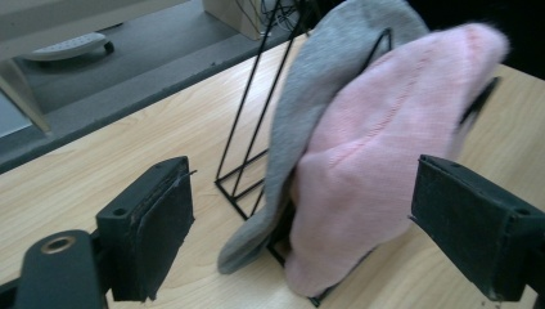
Query: what is distance of pixel x=444, y=283 to the camera
[centimetres] A rough figure will do. Spell it out.
Result: Twenty-four centimetres
Query: How far into the scene is pixel x=235, y=23, counting from the camera? [centimetres] A rough figure will do. Spell it out.
Result: One hundred seventy centimetres
Query: Pick the nearer of the pink cloth located at x=378, y=160 and pixel x=315, y=195.
Result: The pink cloth located at x=378, y=160
